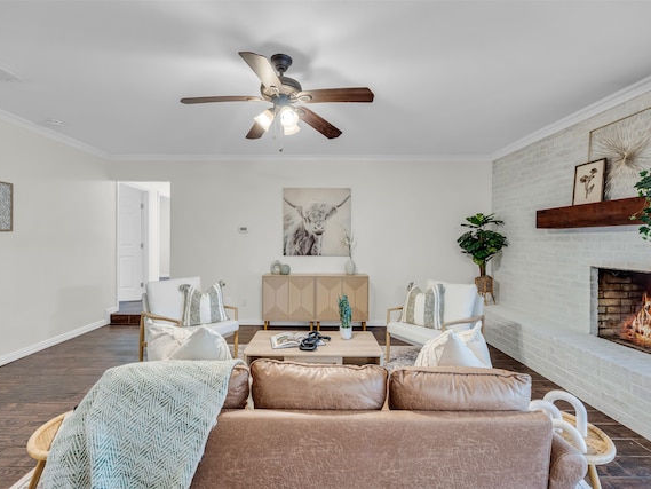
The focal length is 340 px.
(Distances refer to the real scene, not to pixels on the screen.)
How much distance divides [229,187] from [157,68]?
2711 millimetres

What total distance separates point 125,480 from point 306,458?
613 millimetres

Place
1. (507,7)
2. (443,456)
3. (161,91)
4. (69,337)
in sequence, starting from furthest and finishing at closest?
(69,337) > (161,91) > (507,7) > (443,456)

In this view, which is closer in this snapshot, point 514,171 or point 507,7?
point 507,7

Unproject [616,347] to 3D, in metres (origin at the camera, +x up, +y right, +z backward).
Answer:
(-0.84, 2.37, -2.84)

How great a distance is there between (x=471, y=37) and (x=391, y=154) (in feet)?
9.27

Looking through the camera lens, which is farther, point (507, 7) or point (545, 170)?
point (545, 170)

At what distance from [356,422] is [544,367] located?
9.44 ft

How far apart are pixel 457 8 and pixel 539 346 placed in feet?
9.99

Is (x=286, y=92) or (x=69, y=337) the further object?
(x=69, y=337)

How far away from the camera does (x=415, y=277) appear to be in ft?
16.8

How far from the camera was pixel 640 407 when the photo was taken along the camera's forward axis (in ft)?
7.64

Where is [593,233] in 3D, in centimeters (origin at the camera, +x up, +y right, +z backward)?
(10, 246, -319)

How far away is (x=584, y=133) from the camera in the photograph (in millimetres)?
3359

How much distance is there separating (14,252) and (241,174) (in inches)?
109

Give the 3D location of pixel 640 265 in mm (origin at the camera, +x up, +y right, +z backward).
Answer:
(-161, 2446, -2708)

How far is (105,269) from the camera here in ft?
16.5

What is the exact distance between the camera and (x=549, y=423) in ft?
4.08

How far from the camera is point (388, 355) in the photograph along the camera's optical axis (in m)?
3.57

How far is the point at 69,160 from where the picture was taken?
4.30 m

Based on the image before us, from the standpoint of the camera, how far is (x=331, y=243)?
5.11 metres

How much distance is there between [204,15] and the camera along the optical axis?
187 centimetres

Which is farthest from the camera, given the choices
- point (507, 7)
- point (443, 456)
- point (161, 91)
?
point (161, 91)
